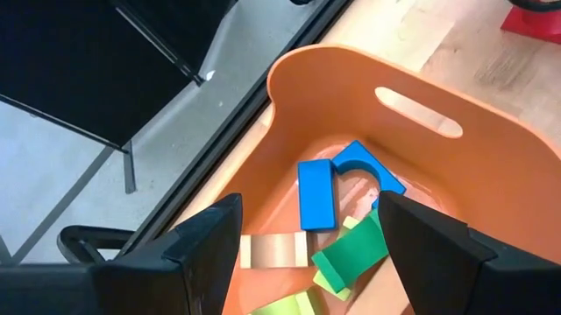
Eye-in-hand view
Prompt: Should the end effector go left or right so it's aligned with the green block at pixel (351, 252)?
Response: Right, judging by the image.

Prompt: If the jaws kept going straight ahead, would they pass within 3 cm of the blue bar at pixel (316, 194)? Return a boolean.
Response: False

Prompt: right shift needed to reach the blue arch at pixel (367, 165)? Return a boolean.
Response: True

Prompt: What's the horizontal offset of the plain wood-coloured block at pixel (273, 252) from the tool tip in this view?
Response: For the plain wood-coloured block at pixel (273, 252): 1.9 cm left.

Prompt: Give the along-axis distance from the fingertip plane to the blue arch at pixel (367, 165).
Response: About 13.4 cm.

